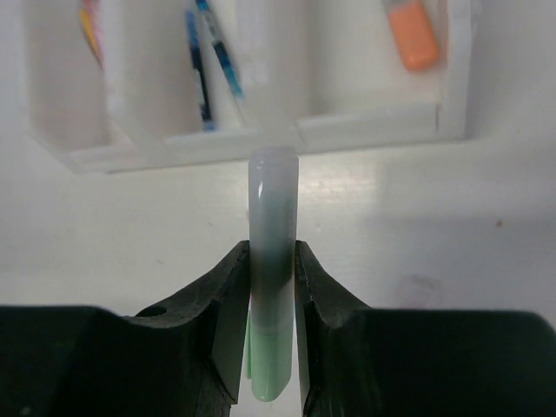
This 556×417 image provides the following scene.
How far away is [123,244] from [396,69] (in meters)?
0.32

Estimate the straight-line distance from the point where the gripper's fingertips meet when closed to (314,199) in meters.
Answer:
0.14

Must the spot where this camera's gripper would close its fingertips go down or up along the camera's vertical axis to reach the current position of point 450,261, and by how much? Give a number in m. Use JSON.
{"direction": "down", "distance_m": 0.021}

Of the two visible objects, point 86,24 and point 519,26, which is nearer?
point 519,26

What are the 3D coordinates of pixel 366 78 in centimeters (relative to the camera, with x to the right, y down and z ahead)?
(6.2, -9.8, 26.0)

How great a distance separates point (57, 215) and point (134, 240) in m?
0.13

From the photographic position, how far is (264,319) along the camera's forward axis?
150mm

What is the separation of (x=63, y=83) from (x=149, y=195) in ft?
0.43

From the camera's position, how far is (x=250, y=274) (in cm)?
14.7

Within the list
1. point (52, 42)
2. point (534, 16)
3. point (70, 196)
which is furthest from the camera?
point (70, 196)

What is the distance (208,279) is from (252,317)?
6.3 centimetres

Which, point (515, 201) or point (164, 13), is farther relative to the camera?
point (164, 13)

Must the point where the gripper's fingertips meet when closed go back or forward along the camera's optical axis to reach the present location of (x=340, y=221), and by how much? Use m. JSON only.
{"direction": "forward", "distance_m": 0.126}

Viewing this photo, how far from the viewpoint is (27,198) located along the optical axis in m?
0.43

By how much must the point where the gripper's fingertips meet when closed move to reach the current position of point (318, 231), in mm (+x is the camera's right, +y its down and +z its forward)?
(33, 2, 134)

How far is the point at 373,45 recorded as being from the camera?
0.842ft

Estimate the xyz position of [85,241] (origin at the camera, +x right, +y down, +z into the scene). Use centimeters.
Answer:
(-23.4, 4.1, 39.4)

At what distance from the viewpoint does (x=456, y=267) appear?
0.799ft

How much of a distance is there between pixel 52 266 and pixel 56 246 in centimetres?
2.8

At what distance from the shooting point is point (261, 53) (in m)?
0.21

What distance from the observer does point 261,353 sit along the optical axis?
0.513ft

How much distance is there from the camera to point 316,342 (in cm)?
5.7

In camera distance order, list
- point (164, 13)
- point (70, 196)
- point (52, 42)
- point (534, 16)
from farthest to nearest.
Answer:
point (70, 196)
point (52, 42)
point (164, 13)
point (534, 16)

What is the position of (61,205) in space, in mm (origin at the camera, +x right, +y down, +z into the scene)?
(-272, -1, 408)

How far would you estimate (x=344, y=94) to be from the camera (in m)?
0.27

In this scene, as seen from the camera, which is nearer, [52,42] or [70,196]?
[52,42]

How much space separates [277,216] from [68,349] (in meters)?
0.11
